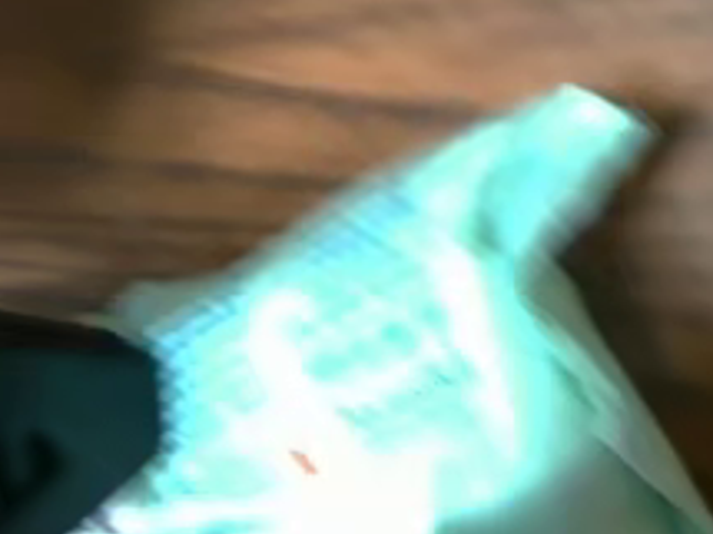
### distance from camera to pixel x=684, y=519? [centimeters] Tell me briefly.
The estimated depth of pixel x=684, y=519 from the camera is 10.9 cm.

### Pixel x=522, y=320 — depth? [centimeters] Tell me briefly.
The camera sees pixel x=522, y=320 at a depth of 10.9 cm.

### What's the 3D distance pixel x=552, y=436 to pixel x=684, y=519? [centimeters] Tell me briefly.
Going straight from pixel x=552, y=436 to pixel x=684, y=519 covers 1.7 cm.

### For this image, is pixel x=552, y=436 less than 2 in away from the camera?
No

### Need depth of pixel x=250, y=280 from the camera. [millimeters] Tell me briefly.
Looking through the camera, pixel x=250, y=280 is about 130 mm away.

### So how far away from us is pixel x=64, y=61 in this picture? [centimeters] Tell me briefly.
The z-distance from the camera to pixel x=64, y=61 is 16.4 cm.

